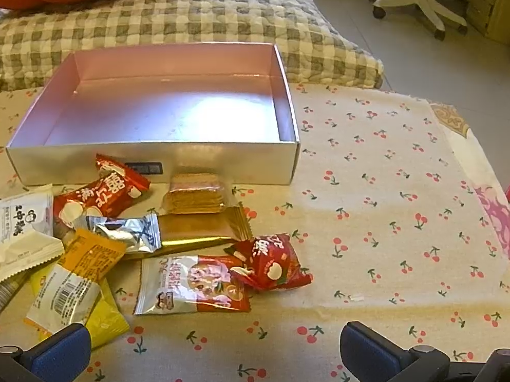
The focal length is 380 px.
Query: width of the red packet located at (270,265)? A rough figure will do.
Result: 4 cm.
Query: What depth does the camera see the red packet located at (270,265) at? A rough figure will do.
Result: 23 cm.
